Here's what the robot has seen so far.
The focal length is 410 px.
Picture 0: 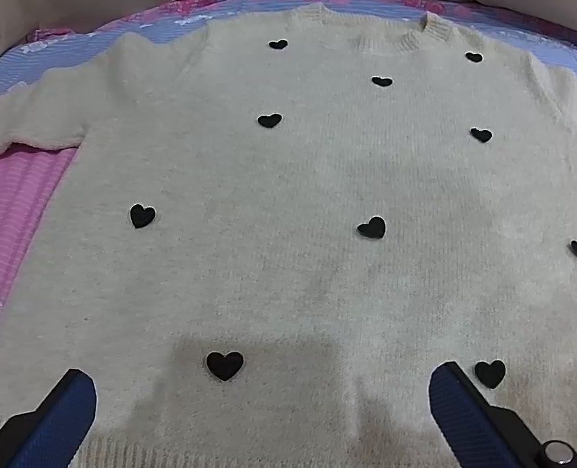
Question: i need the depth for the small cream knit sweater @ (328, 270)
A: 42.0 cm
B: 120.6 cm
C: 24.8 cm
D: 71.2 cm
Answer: C: 24.8 cm

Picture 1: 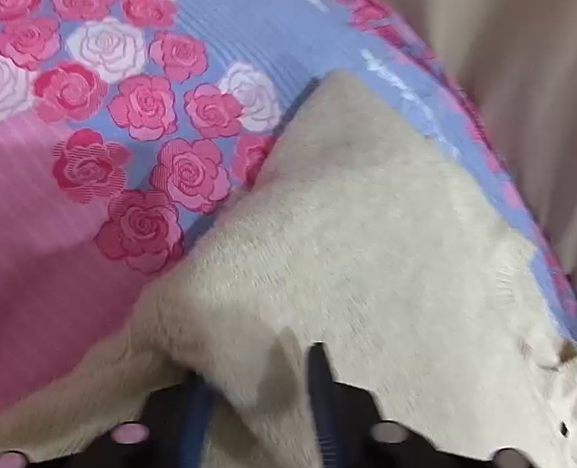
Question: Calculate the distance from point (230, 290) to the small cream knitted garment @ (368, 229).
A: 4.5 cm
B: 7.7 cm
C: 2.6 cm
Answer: B: 7.7 cm

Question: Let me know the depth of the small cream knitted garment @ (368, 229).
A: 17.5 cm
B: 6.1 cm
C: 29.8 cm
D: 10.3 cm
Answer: A: 17.5 cm

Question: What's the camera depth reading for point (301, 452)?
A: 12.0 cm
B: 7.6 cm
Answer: A: 12.0 cm

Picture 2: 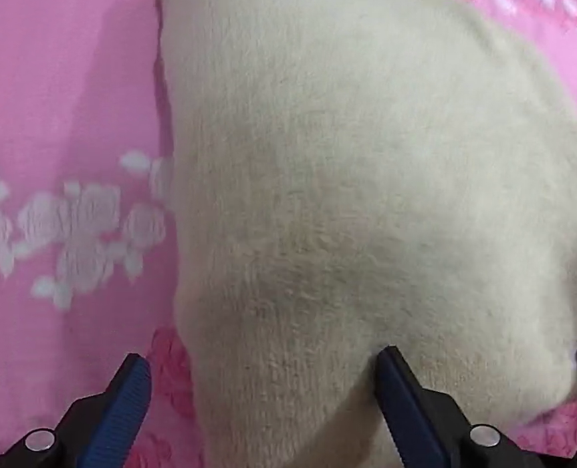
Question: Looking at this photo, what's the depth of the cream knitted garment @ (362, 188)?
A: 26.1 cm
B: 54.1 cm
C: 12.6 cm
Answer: C: 12.6 cm

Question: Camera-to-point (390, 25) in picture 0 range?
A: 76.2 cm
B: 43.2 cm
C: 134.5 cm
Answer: B: 43.2 cm

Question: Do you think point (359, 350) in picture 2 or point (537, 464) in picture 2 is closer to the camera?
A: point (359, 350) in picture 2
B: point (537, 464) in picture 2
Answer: B: point (537, 464) in picture 2

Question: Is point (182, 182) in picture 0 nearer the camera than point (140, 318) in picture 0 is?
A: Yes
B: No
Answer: B: No

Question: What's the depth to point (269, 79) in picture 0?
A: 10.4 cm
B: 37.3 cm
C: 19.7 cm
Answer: B: 37.3 cm

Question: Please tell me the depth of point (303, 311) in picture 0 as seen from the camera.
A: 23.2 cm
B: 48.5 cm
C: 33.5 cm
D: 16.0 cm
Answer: A: 23.2 cm

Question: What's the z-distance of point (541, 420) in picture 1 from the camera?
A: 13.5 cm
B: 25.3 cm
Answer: B: 25.3 cm

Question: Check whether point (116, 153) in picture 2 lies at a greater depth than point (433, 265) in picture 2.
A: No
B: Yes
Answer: B: Yes

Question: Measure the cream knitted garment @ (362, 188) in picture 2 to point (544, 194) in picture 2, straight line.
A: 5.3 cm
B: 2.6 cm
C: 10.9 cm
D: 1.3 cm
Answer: C: 10.9 cm

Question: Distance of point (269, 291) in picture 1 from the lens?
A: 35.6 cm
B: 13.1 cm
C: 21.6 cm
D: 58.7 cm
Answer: B: 13.1 cm

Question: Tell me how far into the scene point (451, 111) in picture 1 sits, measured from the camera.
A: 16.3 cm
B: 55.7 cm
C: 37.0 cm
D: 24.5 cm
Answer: C: 37.0 cm

